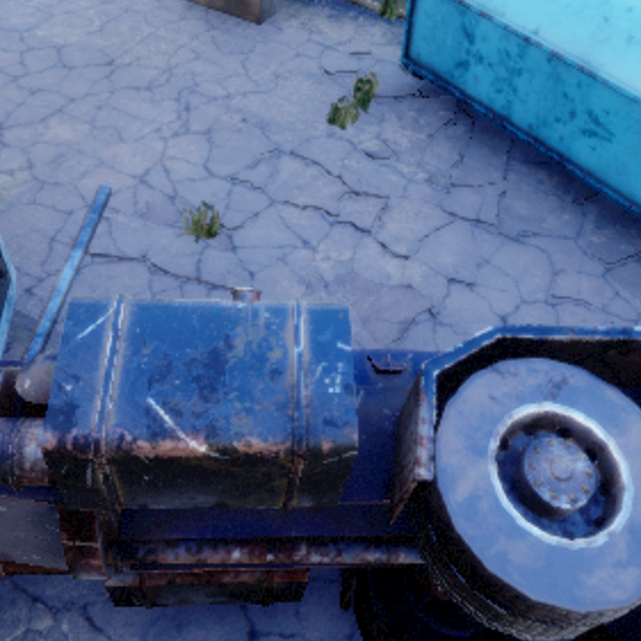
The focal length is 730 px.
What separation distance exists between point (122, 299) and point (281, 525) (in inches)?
73.7

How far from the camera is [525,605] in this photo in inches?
133

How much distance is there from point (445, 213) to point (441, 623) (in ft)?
17.3

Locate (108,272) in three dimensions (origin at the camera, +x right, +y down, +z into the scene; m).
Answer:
(-2.30, -0.57, 8.00)

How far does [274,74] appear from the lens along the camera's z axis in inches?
440

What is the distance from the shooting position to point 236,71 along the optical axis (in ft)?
36.5

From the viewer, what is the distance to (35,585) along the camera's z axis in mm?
5810

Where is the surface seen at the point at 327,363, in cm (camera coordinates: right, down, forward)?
(4, 19, 356)

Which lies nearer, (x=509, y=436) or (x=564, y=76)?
(x=509, y=436)

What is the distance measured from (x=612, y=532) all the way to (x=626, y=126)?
6105mm

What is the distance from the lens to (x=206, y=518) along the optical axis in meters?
4.65

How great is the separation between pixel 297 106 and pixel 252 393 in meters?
7.94

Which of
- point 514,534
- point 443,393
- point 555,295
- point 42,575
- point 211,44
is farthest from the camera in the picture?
point 211,44

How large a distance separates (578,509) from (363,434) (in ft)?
4.03

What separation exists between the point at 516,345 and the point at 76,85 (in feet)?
28.1

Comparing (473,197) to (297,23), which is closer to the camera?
(473,197)

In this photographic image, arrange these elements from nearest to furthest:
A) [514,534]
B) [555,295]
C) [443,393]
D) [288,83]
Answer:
[514,534]
[443,393]
[555,295]
[288,83]

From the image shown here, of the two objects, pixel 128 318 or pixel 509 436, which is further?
pixel 509 436

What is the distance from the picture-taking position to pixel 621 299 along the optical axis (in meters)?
8.52

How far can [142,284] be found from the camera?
7937 millimetres

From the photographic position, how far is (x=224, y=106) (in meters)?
10.4

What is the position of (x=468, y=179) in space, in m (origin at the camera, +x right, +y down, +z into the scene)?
(2.03, -1.97, 9.76)

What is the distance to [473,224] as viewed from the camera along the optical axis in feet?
30.1
